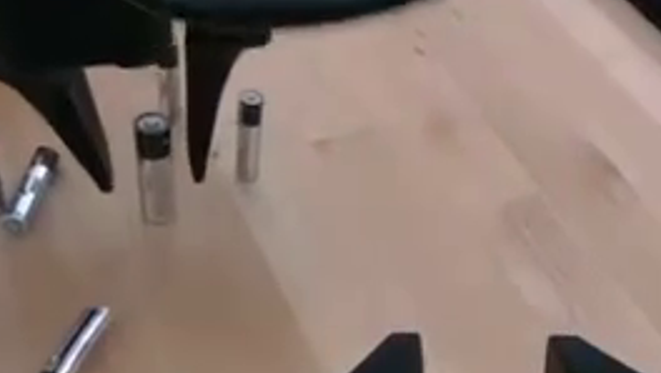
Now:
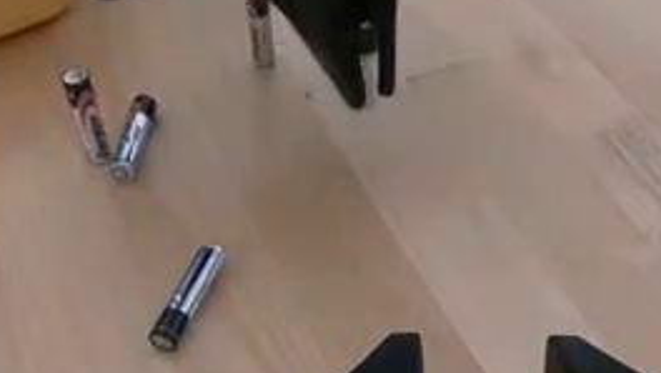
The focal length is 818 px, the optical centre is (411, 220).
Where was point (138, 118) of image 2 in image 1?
[38, 171]
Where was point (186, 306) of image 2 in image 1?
[64, 370]
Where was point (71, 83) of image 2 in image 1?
out of view
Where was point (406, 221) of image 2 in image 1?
[301, 289]
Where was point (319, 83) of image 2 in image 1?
[225, 142]
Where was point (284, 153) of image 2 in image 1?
[184, 213]
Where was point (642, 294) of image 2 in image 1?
out of view
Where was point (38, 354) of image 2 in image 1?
out of view
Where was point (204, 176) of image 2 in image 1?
[99, 233]
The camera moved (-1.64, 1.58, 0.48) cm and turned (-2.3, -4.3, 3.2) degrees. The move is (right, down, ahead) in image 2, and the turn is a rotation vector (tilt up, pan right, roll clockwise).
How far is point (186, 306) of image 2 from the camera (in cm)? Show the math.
Match in image 1: (64, 370)
Lens distortion: small
With the camera's turn undone = (64, 370) rotated by (2.3, 4.3, -3.2) degrees = (144, 349)
Disparity in y = 349 - 306 = 43 px
Pixels from centre = 349 - 220 = 129 px
Depth = (focal length * move down - pixels from centre * move ahead) / disparity = (818 * 1.58 - 129 * 0.48) / 43 = (1292.44 - 61.92) / 43 = 1230.52 / 43 = 28.6 cm
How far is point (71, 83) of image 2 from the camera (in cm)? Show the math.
Match in image 1: out of view, so can't triangulate
Estimated depth ≈ 30.2 cm
